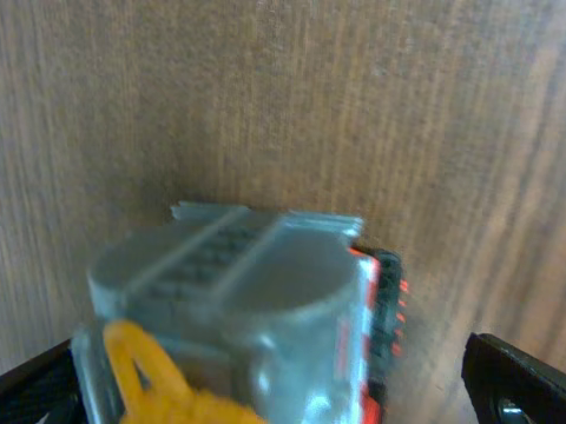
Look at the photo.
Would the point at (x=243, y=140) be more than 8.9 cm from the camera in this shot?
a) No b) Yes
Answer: b)
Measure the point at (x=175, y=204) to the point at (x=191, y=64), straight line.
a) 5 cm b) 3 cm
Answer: a)
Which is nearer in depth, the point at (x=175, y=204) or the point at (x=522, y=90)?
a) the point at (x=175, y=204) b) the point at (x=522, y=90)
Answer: b)
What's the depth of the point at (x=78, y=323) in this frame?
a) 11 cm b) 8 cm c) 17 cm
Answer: c)
